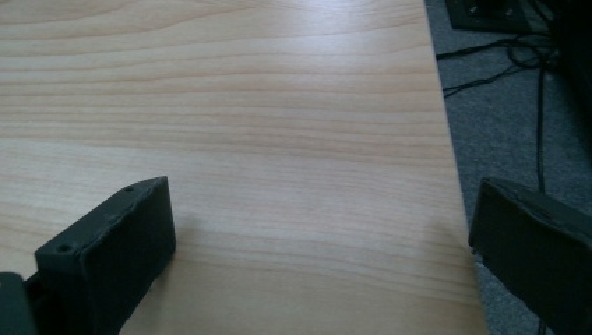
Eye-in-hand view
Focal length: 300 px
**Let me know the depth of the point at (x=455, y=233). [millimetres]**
102 mm

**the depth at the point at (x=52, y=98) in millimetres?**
122 mm

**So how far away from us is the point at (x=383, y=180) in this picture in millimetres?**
111 mm

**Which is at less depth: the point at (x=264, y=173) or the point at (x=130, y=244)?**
The point at (x=130, y=244)

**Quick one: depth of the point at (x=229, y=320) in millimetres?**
88 mm

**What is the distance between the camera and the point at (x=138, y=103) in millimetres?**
122 mm

